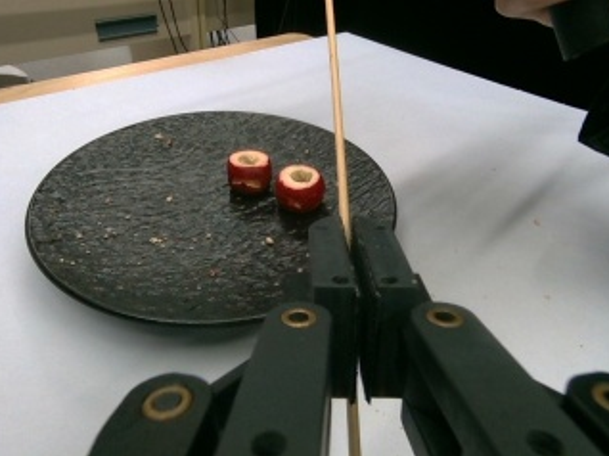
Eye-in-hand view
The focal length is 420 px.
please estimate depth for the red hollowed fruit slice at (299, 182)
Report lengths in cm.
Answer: Roughly 25.7cm.
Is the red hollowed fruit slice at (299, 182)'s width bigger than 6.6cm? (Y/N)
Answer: N.
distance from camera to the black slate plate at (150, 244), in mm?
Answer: It's roughly 223mm from the lens.
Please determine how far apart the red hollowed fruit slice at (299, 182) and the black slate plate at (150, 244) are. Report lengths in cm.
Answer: Just about 9.4cm.
